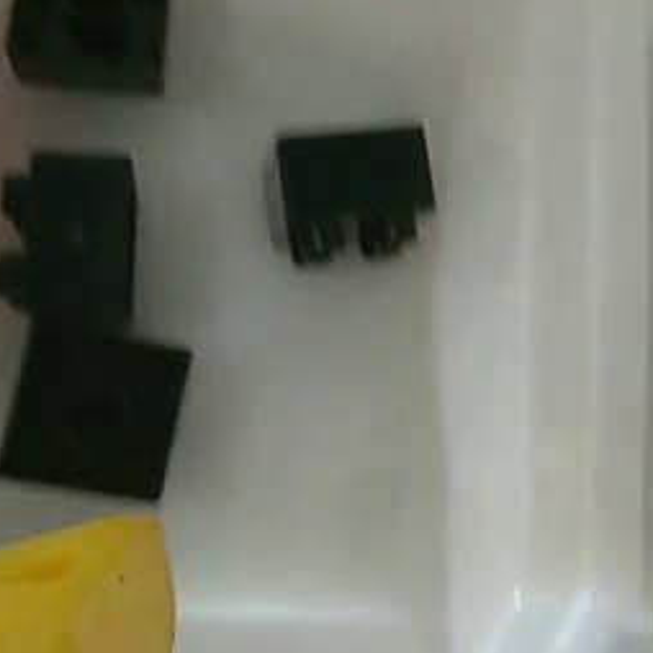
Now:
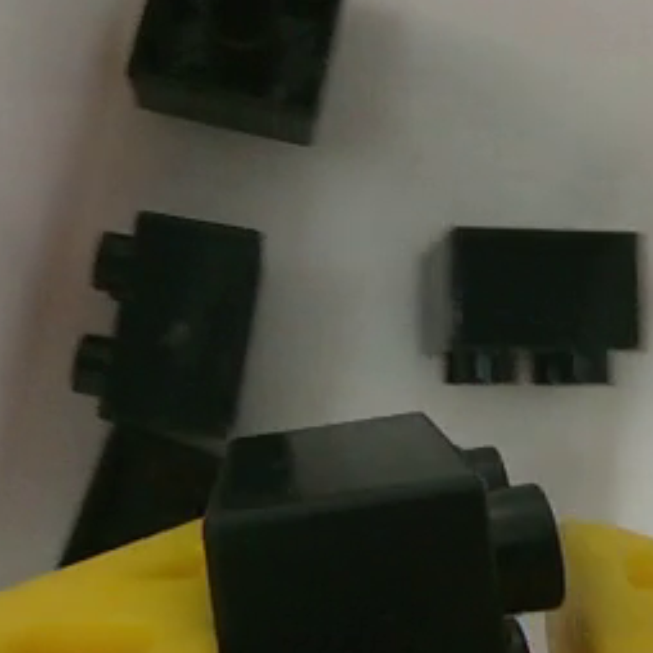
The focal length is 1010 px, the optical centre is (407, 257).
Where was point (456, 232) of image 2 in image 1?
[280, 142]
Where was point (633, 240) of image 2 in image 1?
[421, 133]
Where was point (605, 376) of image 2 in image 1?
[414, 234]
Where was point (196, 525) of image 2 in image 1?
on the gripper
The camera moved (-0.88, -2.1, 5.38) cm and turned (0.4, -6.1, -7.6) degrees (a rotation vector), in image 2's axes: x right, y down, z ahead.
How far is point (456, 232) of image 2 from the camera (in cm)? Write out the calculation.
Same point in image 1: (280, 142)
Lens distortion: small
With the camera's turn undone = (280, 142) rotated by (-0.4, 6.1, 7.6) degrees = (404, 141)
Shift in y = 141 - 232 = -91 px
Pixels from centre = 141 - 257 = -116 px
Depth = (focal length * move down - pixels from centre * move ahead) / shift = (1010 * (-2.1) - (-116) * 5.38) / (-91) = (-2121 - (-624.08)) / (-91) = -1496.92 / (-91) = 16.4 cm
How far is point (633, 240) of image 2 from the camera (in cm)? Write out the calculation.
Same point in image 1: (421, 133)
Lens distortion: small
With the camera's turn undone = (421, 133) rotated by (-0.4, 6.1, 7.6) degrees = (545, 149)
Shift in y = 149 - 240 = -91 px
Pixels from centre = 149 - 257 = -108 px
Depth = (focal length * move down - pixels from centre * move ahead) / shift = (1010 * (-2.1) - (-108) * 5.38) / (-91) = (-2121 - (-581.04)) / (-91) = -1539.96 / (-91) = 16.9 cm
